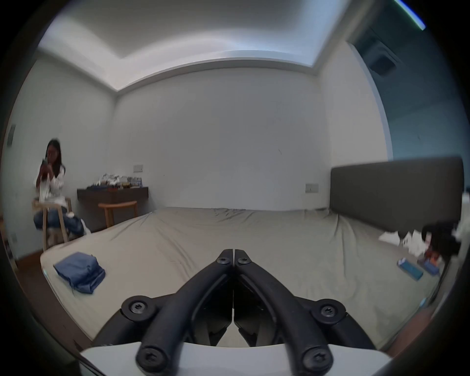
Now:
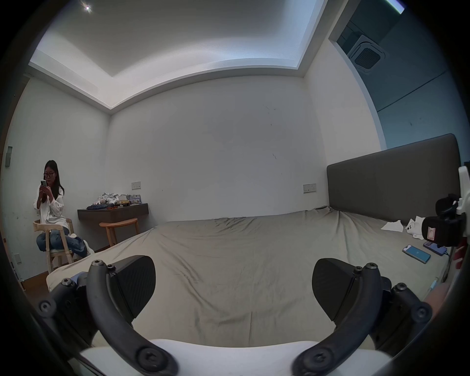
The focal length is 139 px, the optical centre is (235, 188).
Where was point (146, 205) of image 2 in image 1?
[147, 188]
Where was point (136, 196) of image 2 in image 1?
[137, 179]
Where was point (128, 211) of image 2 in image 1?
[128, 193]
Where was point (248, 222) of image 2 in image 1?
[247, 215]
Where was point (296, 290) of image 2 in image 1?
[290, 288]
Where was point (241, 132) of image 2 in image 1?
[250, 124]
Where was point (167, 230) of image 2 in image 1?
[166, 215]
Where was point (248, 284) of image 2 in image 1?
hidden
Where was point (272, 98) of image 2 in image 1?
[284, 93]
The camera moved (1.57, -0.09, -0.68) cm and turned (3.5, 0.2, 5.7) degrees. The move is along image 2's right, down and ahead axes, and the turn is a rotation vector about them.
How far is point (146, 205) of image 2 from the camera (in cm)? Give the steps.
In image 1: (147, 188)
Lens distortion: too large to triangulate
Depth ≈ 154.0 cm
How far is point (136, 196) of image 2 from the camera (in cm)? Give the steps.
In image 1: (137, 179)
Lens distortion: too large to triangulate
Depth ≈ 153.0 cm
